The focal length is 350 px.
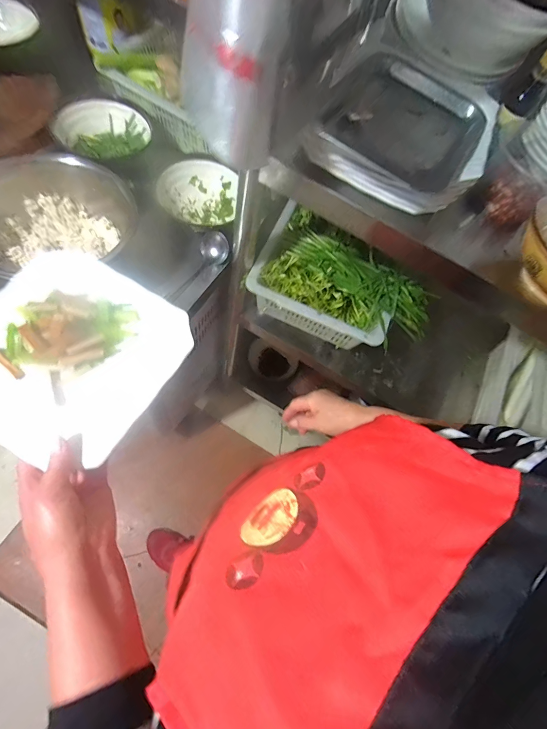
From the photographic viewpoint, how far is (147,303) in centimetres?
43.9

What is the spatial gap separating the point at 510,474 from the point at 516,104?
621 mm

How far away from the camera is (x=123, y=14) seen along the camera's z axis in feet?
2.632

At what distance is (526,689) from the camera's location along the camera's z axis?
0.443ft

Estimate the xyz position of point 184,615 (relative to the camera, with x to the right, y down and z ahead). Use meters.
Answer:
(-0.062, 0.174, 0.239)

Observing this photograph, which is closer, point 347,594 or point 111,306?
point 347,594

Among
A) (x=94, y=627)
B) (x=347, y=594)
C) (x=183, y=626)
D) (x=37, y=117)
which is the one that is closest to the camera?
(x=347, y=594)

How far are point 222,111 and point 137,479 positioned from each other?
1226 mm

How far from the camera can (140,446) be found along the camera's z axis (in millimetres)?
1277

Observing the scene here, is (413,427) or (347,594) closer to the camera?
(347,594)

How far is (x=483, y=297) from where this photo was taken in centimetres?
49.5

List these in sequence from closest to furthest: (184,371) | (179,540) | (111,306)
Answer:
(111,306), (179,540), (184,371)

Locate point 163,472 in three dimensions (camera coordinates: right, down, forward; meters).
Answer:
(-0.414, 0.409, 1.312)

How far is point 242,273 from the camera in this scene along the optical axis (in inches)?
28.93

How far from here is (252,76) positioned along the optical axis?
313 mm

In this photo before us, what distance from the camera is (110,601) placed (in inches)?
11.84

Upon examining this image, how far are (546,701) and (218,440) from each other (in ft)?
4.323

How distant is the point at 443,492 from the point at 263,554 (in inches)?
4.86

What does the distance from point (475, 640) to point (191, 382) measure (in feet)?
4.085

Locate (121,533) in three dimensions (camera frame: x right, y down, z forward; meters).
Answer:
(-0.520, 0.577, 1.185)

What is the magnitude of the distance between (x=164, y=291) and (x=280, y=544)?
56.3 centimetres

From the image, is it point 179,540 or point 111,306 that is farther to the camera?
point 179,540

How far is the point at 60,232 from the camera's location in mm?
661
